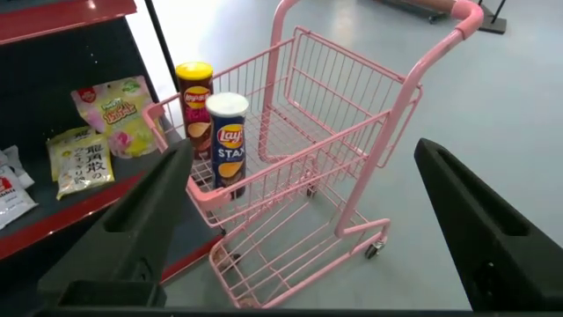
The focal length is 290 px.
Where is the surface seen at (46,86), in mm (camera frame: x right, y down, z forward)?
(-646, -200, 787)

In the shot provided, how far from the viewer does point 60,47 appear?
757 mm

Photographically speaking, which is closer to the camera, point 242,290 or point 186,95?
point 186,95

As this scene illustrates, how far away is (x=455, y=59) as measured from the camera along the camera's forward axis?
2213 mm

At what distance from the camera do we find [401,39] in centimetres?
249.8

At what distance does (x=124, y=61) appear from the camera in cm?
86.3

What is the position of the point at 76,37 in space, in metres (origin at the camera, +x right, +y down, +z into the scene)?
(-0.546, -0.325, 0.764)

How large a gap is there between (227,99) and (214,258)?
2.412 feet

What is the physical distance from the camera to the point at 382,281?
1063mm

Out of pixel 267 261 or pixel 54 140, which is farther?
pixel 267 261

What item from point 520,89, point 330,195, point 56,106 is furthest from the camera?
point 520,89

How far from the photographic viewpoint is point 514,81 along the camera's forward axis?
1995mm

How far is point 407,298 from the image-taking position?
1023 mm

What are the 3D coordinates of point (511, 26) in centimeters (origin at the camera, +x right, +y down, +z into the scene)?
(209.5, -121.5, 265.0)

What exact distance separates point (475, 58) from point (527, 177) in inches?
47.85

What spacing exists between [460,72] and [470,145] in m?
0.799

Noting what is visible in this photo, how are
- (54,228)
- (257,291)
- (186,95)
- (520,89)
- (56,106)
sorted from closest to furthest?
(186,95)
(54,228)
(56,106)
(257,291)
(520,89)

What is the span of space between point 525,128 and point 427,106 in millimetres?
529

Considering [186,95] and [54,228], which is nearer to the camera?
[186,95]

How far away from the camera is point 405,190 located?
134.3 cm

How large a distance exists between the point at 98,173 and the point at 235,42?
6.780 feet

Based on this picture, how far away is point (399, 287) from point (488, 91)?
61.98 inches

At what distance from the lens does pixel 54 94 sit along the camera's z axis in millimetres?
808
